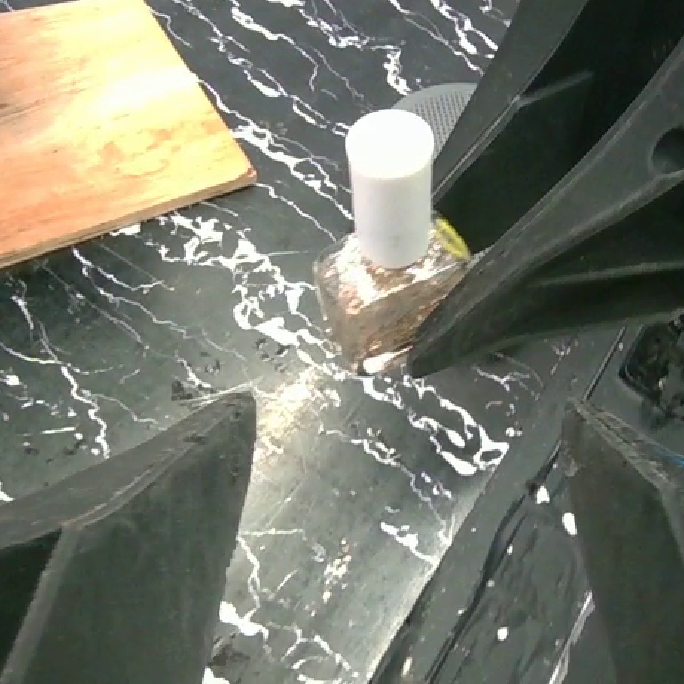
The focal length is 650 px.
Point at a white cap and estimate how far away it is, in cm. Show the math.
Pixel: (388, 142)
Opposite edges: (351, 188), (430, 188)
Size in the image = 430 - 351 = 79 px
Physical size ≈ 1.4 cm
Depth = focal length × physical size / size in the image = 650 × 1.4 / 79 = 11.5 cm
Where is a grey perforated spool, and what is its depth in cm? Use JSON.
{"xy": [437, 103], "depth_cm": 50.7}
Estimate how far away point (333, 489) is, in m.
0.41
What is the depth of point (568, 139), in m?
0.16
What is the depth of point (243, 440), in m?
0.14
